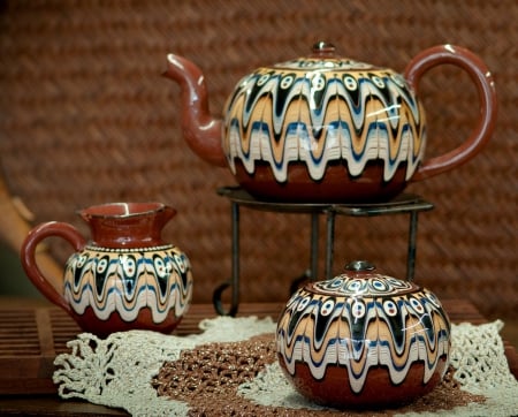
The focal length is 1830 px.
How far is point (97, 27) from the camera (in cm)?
166.8
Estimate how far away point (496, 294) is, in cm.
167.3
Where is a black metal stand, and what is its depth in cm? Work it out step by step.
Location: (314, 212)
Opposite edges: (231, 251), (432, 207)
Span in pixels = √((432 - 231)² + (251 - 207)²) = 206 px
Actual span ≈ 15.6 cm
Depth = focal length × actual span / span in pixels = 1830 × 15.6 / 206 = 138.6 cm
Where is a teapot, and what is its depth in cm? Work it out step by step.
Location: (327, 124)
Opposite edges: (182, 129), (495, 120)
Span in pixels = √((495 - 182)² + (129 - 120)²) = 313 px
Actual span ≈ 23.4 cm
Depth = focal length × actual span / span in pixels = 1830 × 23.4 / 313 = 136.8 cm
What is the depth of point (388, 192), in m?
1.392
